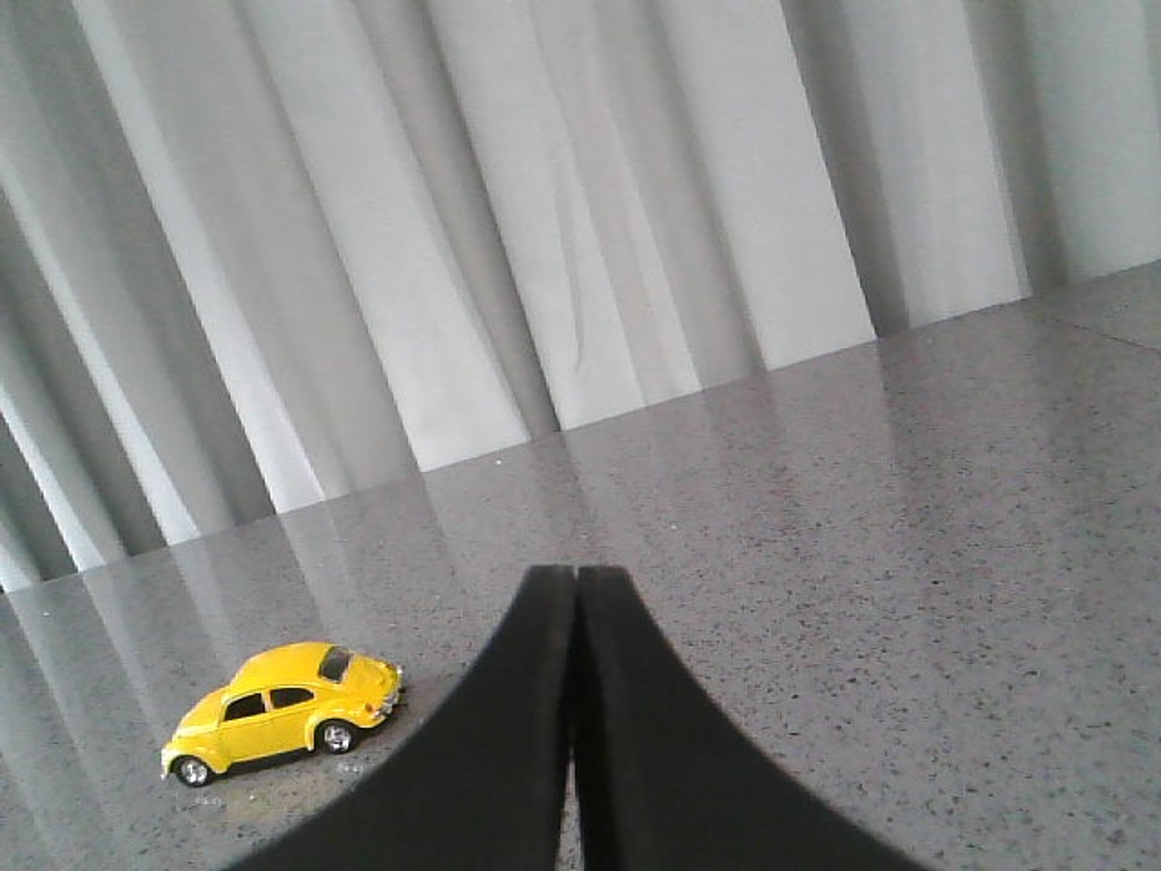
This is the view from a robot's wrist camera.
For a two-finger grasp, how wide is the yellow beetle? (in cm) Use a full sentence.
For the yellow beetle, the width is 4.7 cm.
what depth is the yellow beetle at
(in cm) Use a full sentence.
The scene depth at the yellow beetle is 39.5 cm.
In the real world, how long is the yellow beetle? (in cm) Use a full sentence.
Judging from the image, the yellow beetle is about 10.2 cm long.
